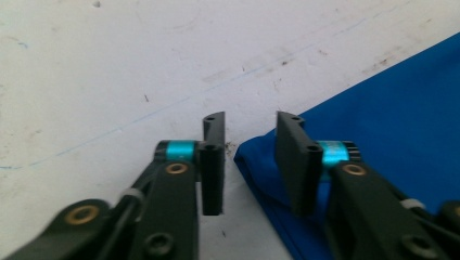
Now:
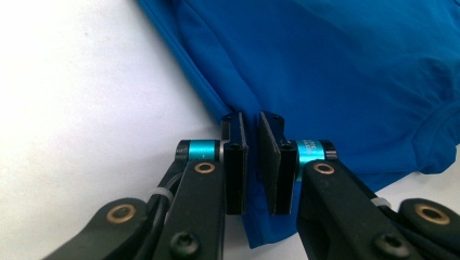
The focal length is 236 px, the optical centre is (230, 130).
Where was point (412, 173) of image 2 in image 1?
out of view
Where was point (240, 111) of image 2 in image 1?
moved
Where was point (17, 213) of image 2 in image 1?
out of view
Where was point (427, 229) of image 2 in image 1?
on the gripper
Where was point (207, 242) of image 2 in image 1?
on the gripper
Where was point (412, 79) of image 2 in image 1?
out of view
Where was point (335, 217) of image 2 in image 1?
on the gripper
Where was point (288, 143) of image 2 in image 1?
on the gripper
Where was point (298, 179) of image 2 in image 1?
on the gripper
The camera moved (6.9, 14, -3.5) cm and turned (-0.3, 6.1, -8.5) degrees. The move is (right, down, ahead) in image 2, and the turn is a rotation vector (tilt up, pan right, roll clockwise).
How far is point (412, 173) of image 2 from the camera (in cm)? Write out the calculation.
Same point in image 1: out of view, so can't triangulate
Depth by eye ~ 17.1 cm
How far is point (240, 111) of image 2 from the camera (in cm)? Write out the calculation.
Same point in image 1: it moved, so can't triangulate
Depth by eye ~ 11.5 cm
